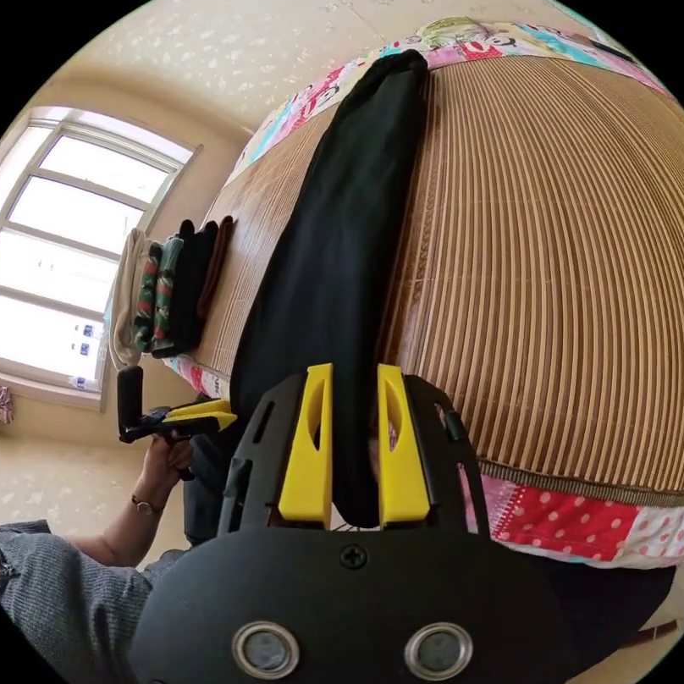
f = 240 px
| pixel [219, 422] or pixel [283, 189] in front | pixel [219, 422] |
| camera-to-pixel [295, 472] distance | 0.07 metres |
| camera range to pixel [514, 322] | 0.14 metres |
| camera depth of pixel [352, 162] | 0.29 metres |
| pixel [219, 422] ↔ pixel [384, 226] distance | 0.30 metres |
| pixel [399, 210] camera depth | 0.23 metres |
